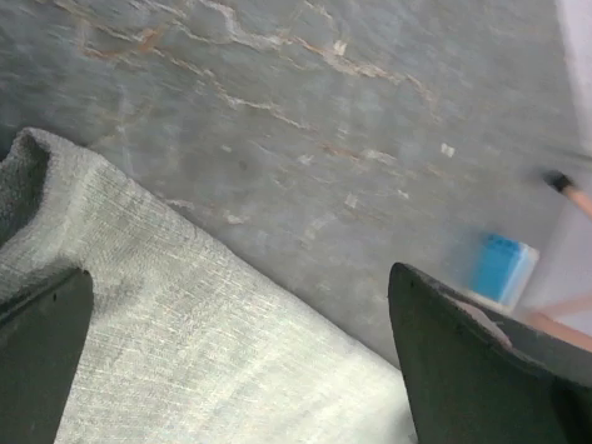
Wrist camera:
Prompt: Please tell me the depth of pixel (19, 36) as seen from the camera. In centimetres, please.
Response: I'd say 10.9 centimetres.

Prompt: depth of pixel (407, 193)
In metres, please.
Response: The depth is 0.321 metres.

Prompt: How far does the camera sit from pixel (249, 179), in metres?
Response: Depth: 0.193 metres.

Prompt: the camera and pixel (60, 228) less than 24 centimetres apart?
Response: Yes.

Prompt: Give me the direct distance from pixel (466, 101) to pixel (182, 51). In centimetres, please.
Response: Roughly 24.0 centimetres.

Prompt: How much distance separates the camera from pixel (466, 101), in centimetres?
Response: 34.4 centimetres or so.

